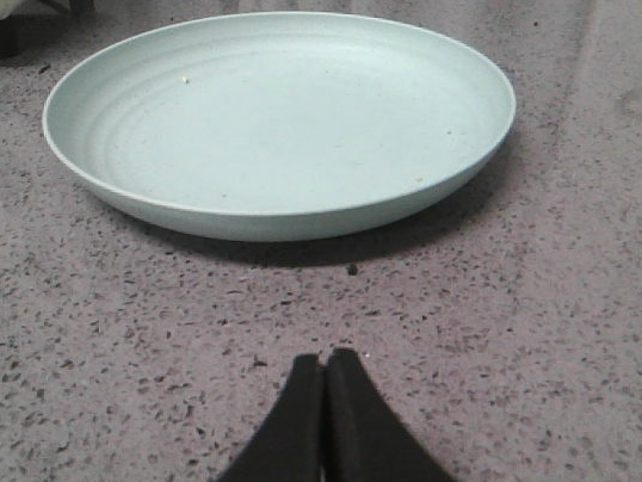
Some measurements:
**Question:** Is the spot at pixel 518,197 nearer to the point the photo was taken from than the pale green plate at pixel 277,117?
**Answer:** yes

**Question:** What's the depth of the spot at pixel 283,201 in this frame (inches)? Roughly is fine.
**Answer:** 9 inches

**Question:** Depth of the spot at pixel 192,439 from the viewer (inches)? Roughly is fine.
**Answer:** 6 inches

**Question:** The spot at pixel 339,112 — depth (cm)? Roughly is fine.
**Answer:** 29 centimeters

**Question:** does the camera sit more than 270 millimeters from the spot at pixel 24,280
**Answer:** no

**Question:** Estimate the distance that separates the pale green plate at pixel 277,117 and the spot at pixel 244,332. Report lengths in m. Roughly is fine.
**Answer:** 0.14 meters

